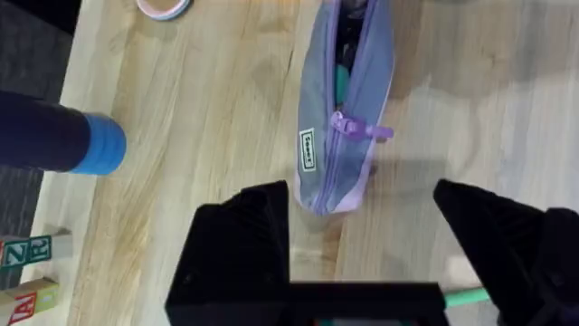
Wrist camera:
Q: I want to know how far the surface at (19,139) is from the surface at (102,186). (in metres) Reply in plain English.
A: Roughly 0.129 meters.
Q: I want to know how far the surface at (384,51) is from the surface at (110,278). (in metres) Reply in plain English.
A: Roughly 0.406 meters.
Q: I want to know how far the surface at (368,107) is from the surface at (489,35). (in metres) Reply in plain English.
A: Roughly 0.170 meters.
